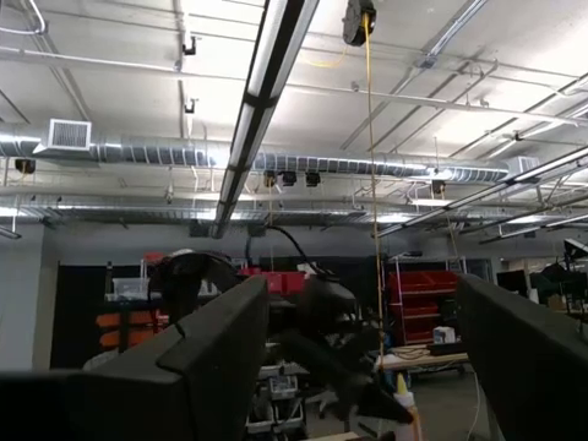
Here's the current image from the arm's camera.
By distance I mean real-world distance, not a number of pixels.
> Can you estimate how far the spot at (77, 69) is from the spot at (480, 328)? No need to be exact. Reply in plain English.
About 11 ft apart.
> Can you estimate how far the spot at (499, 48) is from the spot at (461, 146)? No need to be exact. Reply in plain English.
About 5 ft apart.
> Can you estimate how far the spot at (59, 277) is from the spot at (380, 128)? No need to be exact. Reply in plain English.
About 13 ft apart.
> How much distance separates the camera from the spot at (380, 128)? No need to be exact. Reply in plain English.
The depth is 12 ft.
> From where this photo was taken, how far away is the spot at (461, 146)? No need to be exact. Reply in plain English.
Looks like 14 ft.
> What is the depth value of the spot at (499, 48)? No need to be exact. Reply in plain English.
It's about 9 ft away.
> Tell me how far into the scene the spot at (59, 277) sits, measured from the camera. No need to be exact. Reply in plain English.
Roughly 16 ft.
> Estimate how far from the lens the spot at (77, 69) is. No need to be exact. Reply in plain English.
Somewhere near 10 ft.
